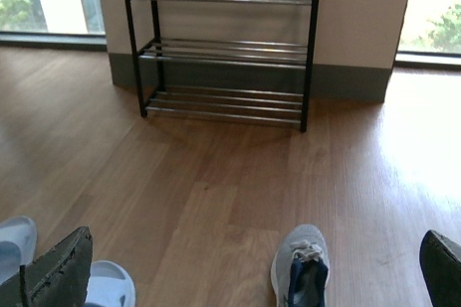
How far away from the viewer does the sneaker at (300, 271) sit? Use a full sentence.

The range from the camera to the sneaker at (300, 271) is 515 mm.

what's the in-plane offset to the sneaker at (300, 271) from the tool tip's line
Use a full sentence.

The gripper is lined up with the sneaker at (300, 271) once it moves 90 mm to the right and 323 mm down.

